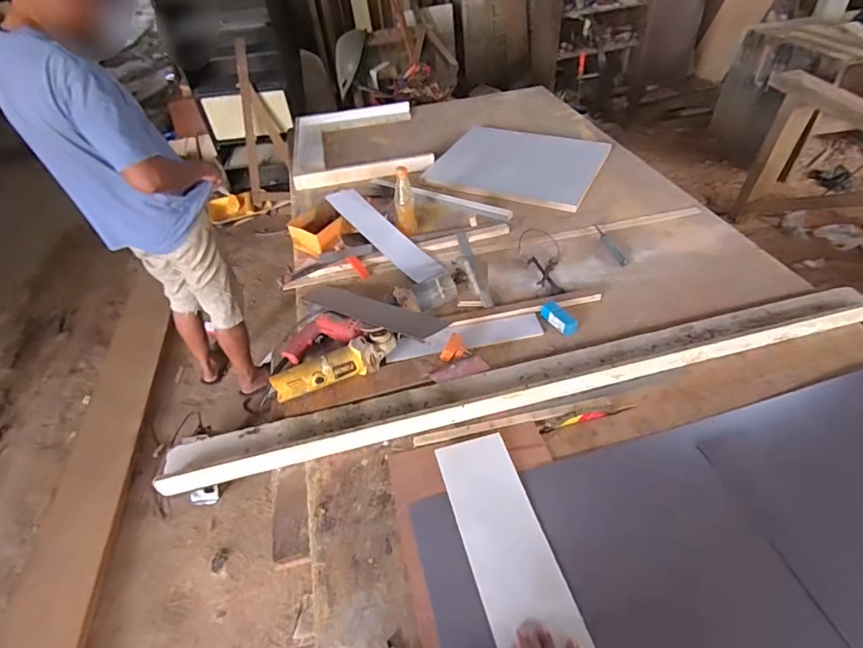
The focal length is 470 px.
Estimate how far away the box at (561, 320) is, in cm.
107.5
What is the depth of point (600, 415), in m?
0.898
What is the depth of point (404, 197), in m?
1.302
